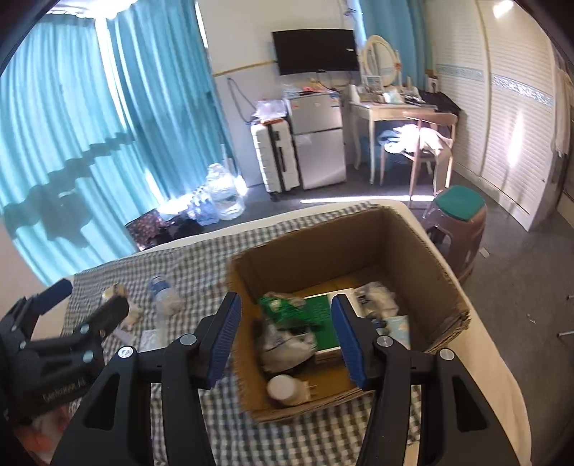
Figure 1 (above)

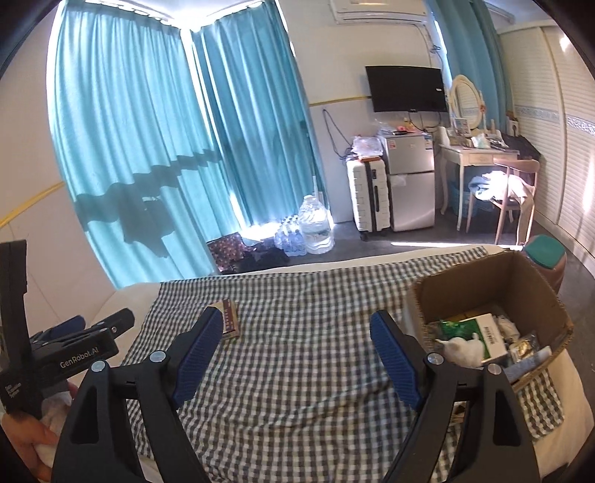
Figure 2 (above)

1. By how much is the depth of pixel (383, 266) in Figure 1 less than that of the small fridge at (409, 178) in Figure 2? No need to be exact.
1.16 m
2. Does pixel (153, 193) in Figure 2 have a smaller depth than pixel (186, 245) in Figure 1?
no
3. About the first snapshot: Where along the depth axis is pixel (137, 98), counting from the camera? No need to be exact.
approx. 1.39 m
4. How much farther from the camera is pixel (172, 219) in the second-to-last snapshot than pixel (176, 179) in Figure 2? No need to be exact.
0.44 m
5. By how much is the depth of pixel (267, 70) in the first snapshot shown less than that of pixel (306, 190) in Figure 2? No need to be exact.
0.71 m
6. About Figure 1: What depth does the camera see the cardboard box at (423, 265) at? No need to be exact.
approx. 0.27 m
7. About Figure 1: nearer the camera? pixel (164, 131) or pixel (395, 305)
pixel (395, 305)
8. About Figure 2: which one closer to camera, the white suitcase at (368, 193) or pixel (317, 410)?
pixel (317, 410)
